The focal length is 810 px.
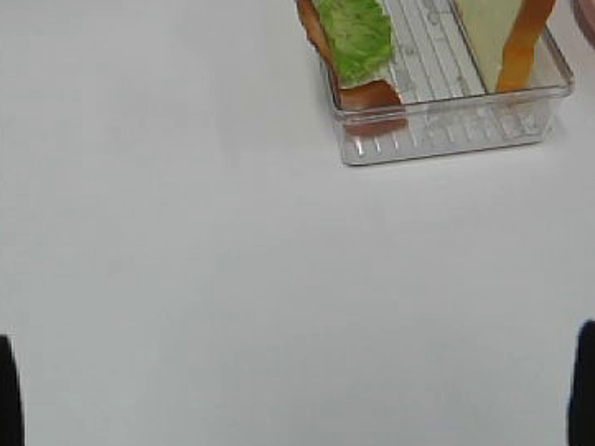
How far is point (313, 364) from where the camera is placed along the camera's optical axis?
1.300 feet

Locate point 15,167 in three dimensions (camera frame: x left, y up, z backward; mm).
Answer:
(166, 33, -478)

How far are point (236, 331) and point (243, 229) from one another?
0.207 feet

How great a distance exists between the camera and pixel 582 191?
1.500 ft

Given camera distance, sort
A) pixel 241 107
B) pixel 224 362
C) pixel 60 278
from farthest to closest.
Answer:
pixel 241 107
pixel 60 278
pixel 224 362

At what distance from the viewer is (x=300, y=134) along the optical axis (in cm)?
48.8

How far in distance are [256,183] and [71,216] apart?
4.13 inches

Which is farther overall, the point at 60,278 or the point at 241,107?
the point at 241,107

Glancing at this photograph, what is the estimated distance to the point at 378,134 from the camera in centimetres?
46.2

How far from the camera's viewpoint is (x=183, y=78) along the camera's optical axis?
20.48 inches

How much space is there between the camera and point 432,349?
1.311 feet

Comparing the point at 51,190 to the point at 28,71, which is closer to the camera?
the point at 51,190

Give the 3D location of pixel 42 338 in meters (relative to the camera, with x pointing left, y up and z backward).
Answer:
(0.127, -0.057, -0.409)

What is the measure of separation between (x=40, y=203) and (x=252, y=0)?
0.214 meters

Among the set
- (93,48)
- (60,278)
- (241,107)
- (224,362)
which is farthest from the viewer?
(93,48)

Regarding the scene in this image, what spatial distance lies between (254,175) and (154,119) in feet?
0.259

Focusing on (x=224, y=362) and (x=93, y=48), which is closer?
(x=224, y=362)

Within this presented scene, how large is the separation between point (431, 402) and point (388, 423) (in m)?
0.023

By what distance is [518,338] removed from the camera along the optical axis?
0.402 meters

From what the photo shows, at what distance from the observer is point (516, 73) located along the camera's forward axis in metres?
0.472

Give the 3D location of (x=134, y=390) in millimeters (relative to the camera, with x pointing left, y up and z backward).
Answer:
(77, -79, -390)

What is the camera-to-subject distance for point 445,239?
439 mm

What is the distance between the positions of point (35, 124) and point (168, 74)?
8.9cm
